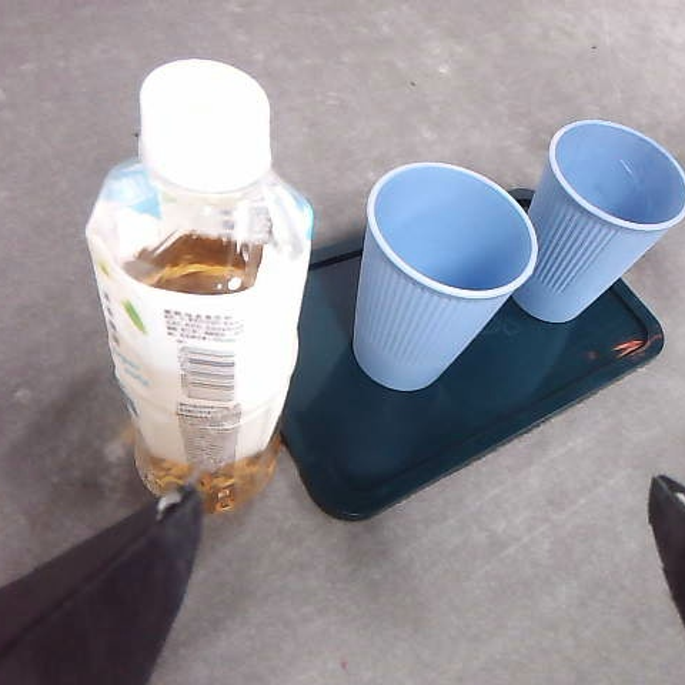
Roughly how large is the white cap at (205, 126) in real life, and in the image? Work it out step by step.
Actual size: about 3.3 cm
Edges: (205, 60), (205, 191)
Size in the image = 191 - 60 = 131 px
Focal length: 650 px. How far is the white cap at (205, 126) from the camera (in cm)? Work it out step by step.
Depth = focal length * actual size / size in the image = 650 * 3.3 / 131 = 16.4 cm
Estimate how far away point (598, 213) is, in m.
0.34
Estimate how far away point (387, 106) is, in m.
0.51
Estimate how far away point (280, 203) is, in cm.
18.8
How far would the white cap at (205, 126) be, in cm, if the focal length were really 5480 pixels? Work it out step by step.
Depth = focal length * actual size / size in the image = 5480 * 3.3 / 131 = 138.0 cm
